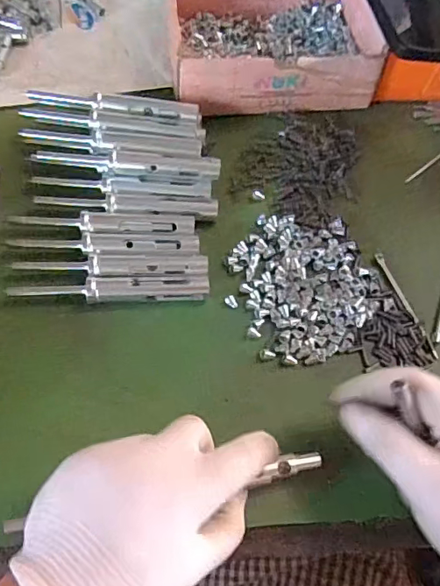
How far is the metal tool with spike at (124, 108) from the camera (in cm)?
41.6
